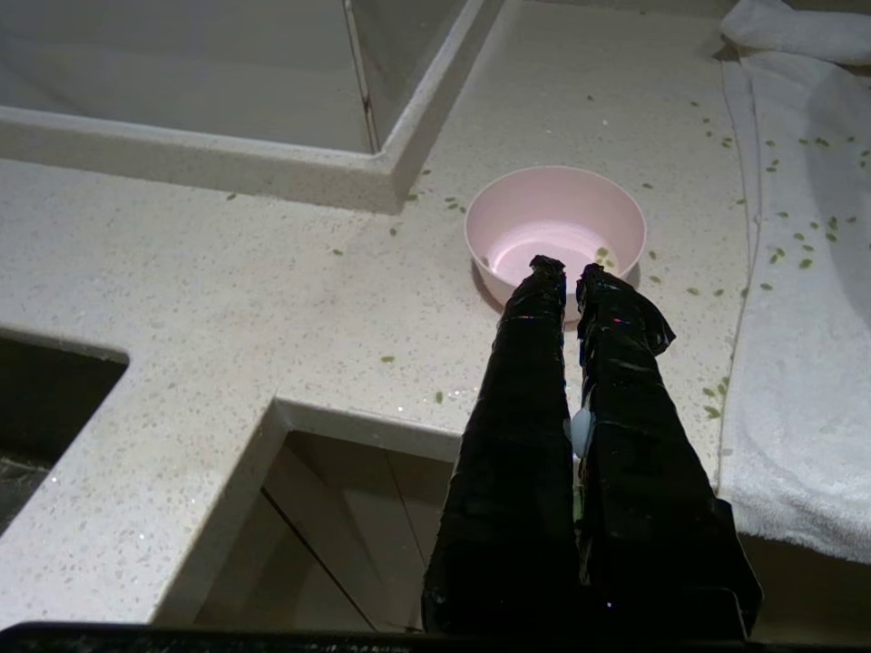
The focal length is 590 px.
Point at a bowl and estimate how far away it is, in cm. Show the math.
Pixel: (554, 211)
Endpoints: (465, 220), (639, 258)
Span in pixels = √((639 − 465)² + (258 − 220)²) = 178 px
Actual span ≈ 12.6 cm
Depth = focal length × actual span / span in pixels = 590 × 12.6 / 178 = 41.8 cm
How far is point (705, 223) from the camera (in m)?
0.475
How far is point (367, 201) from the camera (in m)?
0.460
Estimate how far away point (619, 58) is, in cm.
63.0
